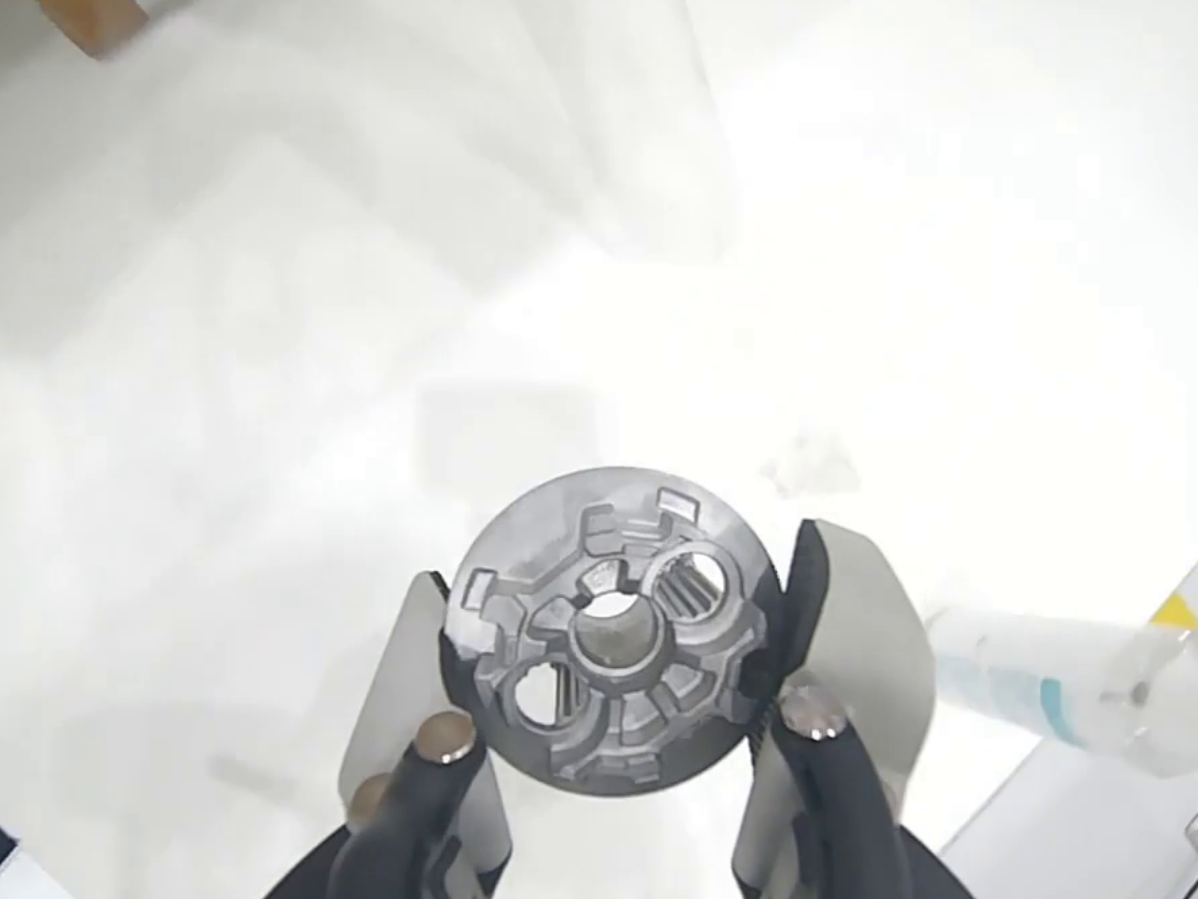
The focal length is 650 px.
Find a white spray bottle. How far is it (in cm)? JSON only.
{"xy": [1101, 694], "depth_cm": 17.6}
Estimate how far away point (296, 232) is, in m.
0.22
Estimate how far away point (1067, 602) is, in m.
0.27
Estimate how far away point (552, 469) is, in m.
0.24
